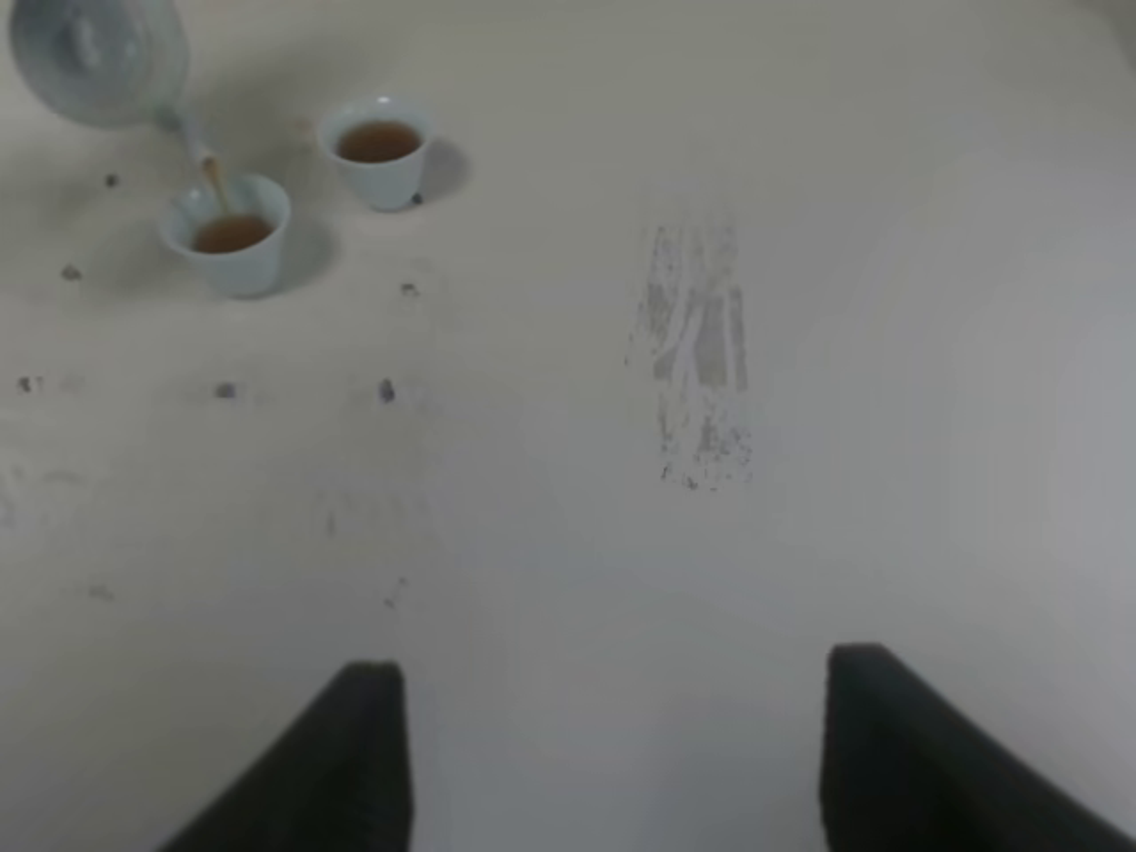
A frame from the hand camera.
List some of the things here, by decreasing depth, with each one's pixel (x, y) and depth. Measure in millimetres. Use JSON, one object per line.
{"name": "small white cup", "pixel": [389, 187], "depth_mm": 530}
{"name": "small white cup", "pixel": [254, 270], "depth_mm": 490}

